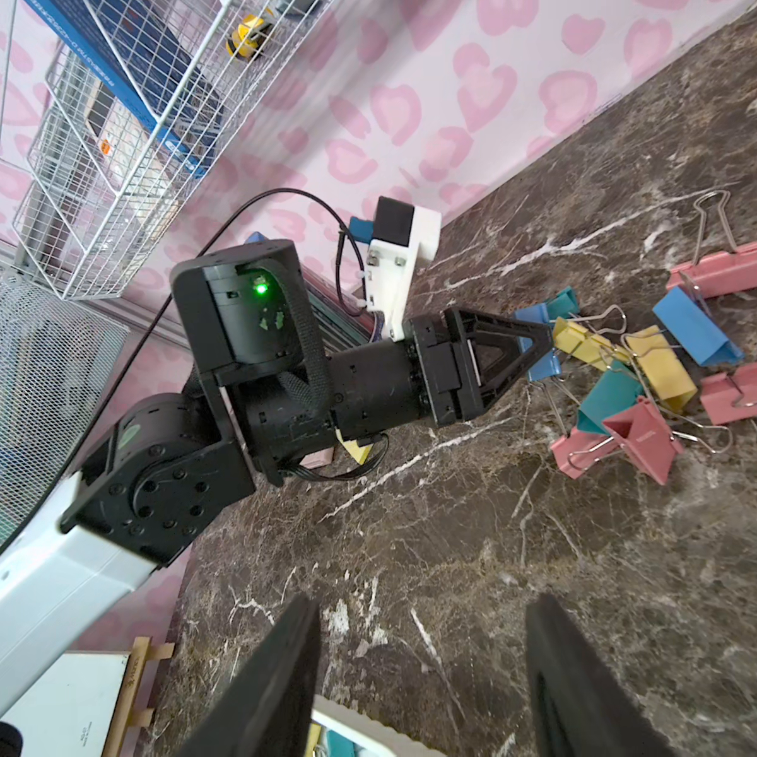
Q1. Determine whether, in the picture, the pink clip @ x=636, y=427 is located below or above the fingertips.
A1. Above

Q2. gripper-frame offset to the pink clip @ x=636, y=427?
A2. 0.122 metres to the right; 0.040 metres down; 0.139 metres forward

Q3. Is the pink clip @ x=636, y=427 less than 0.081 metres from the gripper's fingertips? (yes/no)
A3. No

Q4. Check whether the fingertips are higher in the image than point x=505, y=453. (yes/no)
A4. No

